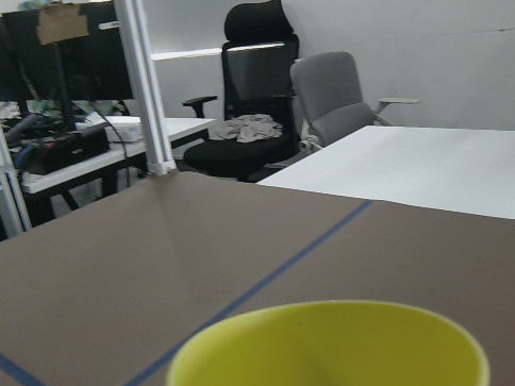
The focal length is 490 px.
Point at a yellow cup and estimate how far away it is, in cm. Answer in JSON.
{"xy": [343, 370], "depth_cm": 15.6}
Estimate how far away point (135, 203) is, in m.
0.744
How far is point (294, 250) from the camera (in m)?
0.529
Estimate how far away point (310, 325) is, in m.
0.156
